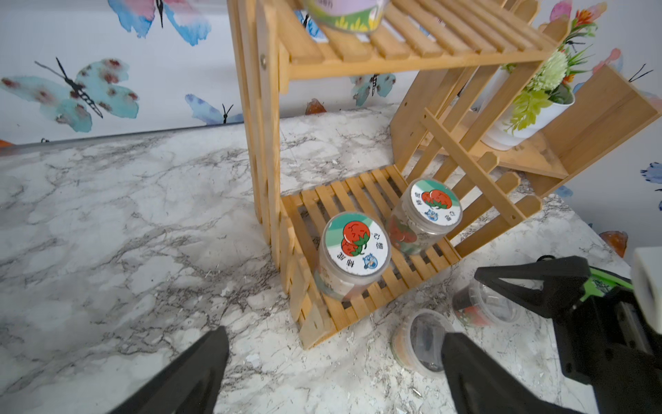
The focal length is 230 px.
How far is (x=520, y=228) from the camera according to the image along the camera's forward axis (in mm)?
494

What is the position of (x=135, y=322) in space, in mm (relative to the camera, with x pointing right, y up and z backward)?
(-237, -124, -275)

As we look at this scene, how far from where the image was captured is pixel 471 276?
1.330ft

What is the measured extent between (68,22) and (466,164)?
1.854 ft

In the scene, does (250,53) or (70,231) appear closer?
(250,53)

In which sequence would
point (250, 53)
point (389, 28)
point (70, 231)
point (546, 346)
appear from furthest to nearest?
point (546, 346)
point (70, 231)
point (389, 28)
point (250, 53)

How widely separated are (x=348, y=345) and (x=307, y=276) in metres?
0.184

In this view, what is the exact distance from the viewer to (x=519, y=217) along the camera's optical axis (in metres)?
0.293

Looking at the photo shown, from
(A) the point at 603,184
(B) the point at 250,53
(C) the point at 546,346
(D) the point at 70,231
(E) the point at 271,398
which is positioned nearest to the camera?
(B) the point at 250,53

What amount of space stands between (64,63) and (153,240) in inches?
10.48

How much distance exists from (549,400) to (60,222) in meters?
0.719

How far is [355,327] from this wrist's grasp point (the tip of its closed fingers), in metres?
0.252

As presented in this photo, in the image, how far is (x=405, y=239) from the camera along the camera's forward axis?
35.2 cm

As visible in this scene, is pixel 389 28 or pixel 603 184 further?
pixel 603 184

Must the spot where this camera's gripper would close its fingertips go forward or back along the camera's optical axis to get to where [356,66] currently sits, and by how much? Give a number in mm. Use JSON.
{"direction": "forward", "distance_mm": 43}

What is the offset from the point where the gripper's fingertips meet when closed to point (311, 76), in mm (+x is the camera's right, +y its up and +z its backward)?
(-13, 121, -34)

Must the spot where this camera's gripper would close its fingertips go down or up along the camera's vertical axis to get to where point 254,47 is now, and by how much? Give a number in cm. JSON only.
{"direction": "up", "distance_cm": 13.8}

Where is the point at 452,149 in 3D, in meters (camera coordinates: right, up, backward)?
(0.178, 0.086, -0.348)

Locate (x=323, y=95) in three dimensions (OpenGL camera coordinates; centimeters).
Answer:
(-2.5, 25.2, -54.2)

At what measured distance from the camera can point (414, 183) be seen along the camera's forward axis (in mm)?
336

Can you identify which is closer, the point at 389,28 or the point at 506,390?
the point at 506,390

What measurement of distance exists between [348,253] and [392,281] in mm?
127

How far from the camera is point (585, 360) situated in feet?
0.594

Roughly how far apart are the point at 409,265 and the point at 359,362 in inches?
6.26

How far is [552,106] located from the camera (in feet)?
1.253

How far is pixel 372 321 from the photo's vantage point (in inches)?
13.10

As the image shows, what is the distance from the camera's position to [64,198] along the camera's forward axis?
1.085ft
